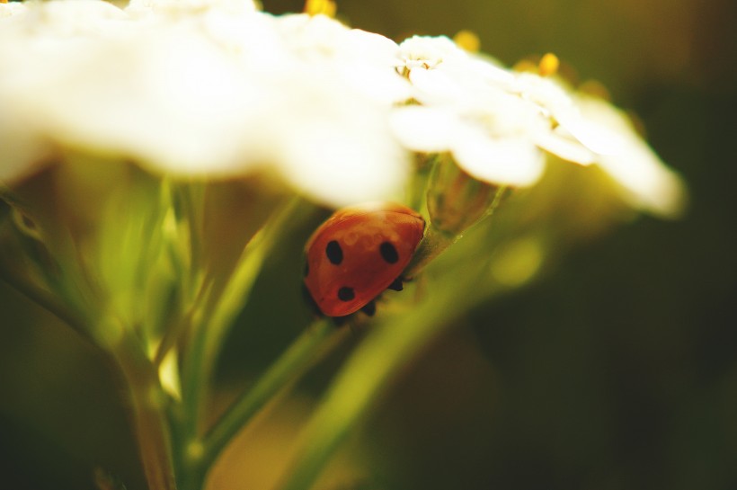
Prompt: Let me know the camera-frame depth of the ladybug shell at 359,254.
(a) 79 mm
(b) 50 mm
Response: (b) 50 mm

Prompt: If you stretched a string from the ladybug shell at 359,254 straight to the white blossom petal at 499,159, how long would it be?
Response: 9 mm

